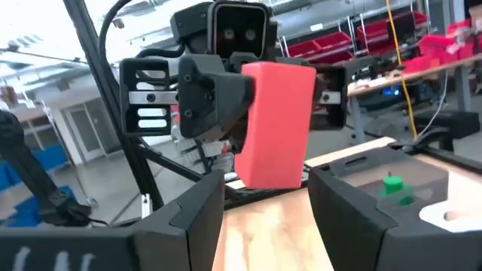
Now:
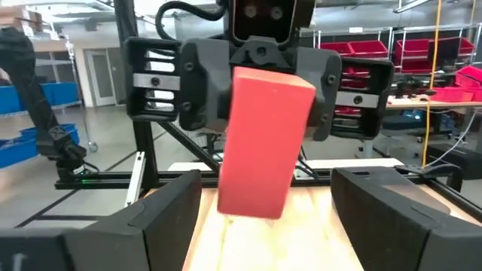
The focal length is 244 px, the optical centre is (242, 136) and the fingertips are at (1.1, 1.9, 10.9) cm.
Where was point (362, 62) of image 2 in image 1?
[321, 67]
